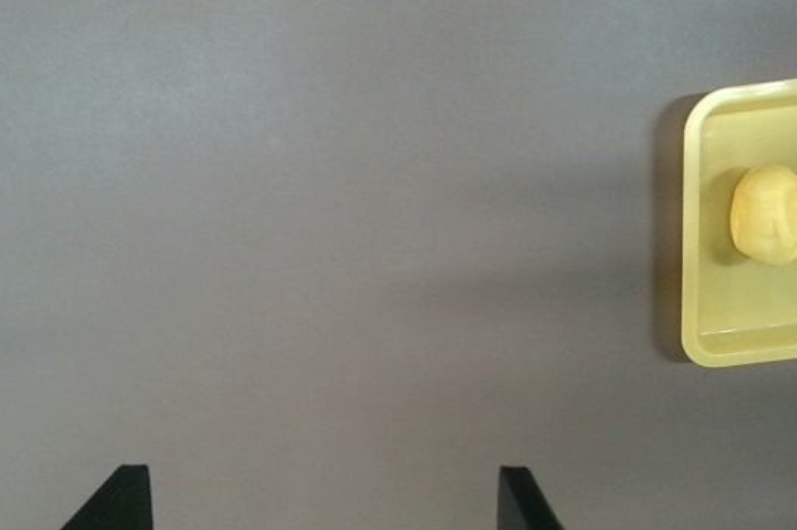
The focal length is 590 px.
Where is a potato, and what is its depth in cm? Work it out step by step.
Pixel: (770, 207)
Endpoints: (770, 165), (770, 262)
Size in pixels = 262 − 165 = 97 px
Actual size ≈ 8.5 cm
Depth = focal length × actual size / size in pixels = 590 × 8.5 / 97 = 51.7 cm
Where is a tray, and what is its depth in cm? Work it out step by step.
Pixel: (748, 309)
Endpoints: (763, 84), (763, 361)
Size in pixels = 361 − 84 = 277 px
Actual size ≈ 26.1 cm
Depth = focal length × actual size / size in pixels = 590 × 26.1 / 277 = 55.6 cm
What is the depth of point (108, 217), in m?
0.57
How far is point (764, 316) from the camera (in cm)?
58.1
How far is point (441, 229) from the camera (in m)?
0.57
